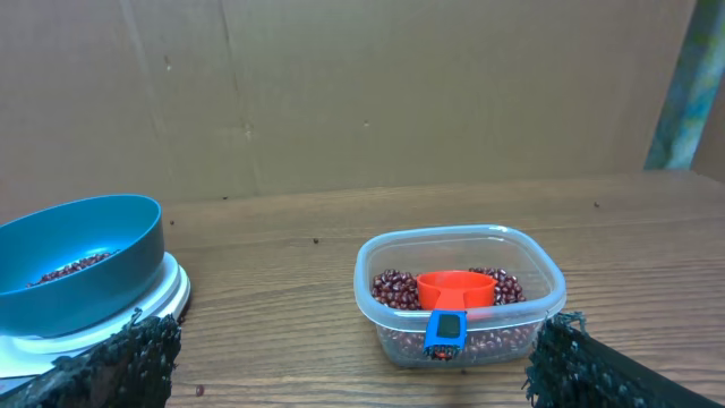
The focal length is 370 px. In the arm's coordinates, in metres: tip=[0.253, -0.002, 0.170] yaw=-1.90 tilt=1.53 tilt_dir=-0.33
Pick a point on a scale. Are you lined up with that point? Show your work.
Scale: pixel (28, 353)
Spot straight below the gripper: below the picture
Gap right in the picture ≈ -0.291 m
Gap up in the picture ≈ 0.148 m
Picture right, in the arm's axes = (cos(yaw), sin(yaw)) = (cos(-1.90), sin(-1.90)) = (-0.323, -0.946)
Picture up, in the arm's axes = (-sin(yaw), cos(yaw)) = (0.946, -0.323)
Move = gap right × picture right + gap up × picture up = -0.291 × (-0.323, -0.946) + 0.148 × (0.946, -0.323) = (0.234, 0.227) m
New position = tip + move = (0.253, -0.002) + (0.234, 0.227) = (0.487, 0.225) m
Distance to move = √(0.234² + 0.227²) = 0.326 m
Lined up (within 0.02 m)? 0.326 ≥ 0.02, so no
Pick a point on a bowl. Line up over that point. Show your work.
Bowl: pixel (88, 227)
Spot straight below the gripper: below the picture
Gap right in the picture ≈ -0.308 m
Gap up in the picture ≈ 0.277 m
Picture right, in the arm's axes = (cos(yaw), sin(yaw)) = (cos(-1.90), sin(-1.90)) = (-0.323, -0.946)
Picture up, in the arm's axes = (-sin(yaw), cos(yaw)) = (0.946, -0.323)
Move = gap right × picture right + gap up × picture up = -0.308 × (-0.323, -0.946) + 0.277 × (0.946, -0.323) = (0.362, 0.202) m
New position = tip + move = (0.253, -0.002) + (0.362, 0.202) = (0.615, 0.200) m
Distance to move = √(0.362² + 0.202²) = 0.415 m
Lined up before moving (within 0.02 m)? 0.415 ≥ 0.02, so no
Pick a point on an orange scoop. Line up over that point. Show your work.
Orange scoop: pixel (459, 290)
Spot straight below the gripper: below the picture
Gap right in the picture ≈ 0.067 m
Gap up in the picture ≈ 0.150 m
Picture right, in the arm's axes = (cos(yaw), sin(yaw)) = (cos(-1.90), sin(-1.90)) = (-0.323, -0.946)
Picture up, in the arm's axes = (-sin(yaw), cos(yaw)) = (0.946, -0.323)
Move = gap right × picture right + gap up × picture up = 0.067 × (-0.323, -0.946) + 0.150 × (0.946, -0.323) = (0.120, -0.112) m
New position = tip + move = (0.253, -0.002) + (0.120, -0.112) = (0.373, -0.114) m
Distance to move = √(0.120² + (-0.112)²) = 0.164 m
Lined up before moving (within 0.02 m)? 0.164 ≥ 0.02, so no
